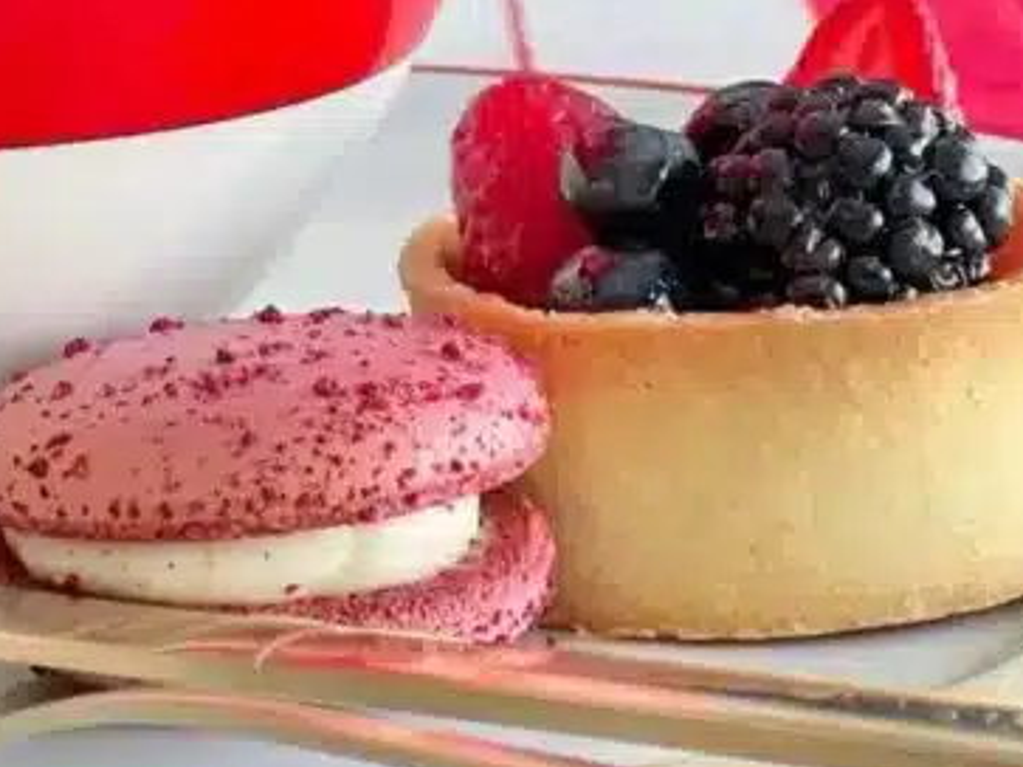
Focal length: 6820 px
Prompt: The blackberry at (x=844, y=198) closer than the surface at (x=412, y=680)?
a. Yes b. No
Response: b

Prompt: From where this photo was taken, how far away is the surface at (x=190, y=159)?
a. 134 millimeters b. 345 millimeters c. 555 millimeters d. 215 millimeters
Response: c

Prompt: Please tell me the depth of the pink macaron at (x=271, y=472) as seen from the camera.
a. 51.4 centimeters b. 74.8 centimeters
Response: a

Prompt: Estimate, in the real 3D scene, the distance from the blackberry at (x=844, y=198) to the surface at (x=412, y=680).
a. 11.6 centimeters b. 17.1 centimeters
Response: a

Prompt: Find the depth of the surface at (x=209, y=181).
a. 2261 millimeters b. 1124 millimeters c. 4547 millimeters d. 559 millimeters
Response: d

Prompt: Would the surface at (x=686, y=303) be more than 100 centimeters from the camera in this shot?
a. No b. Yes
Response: a

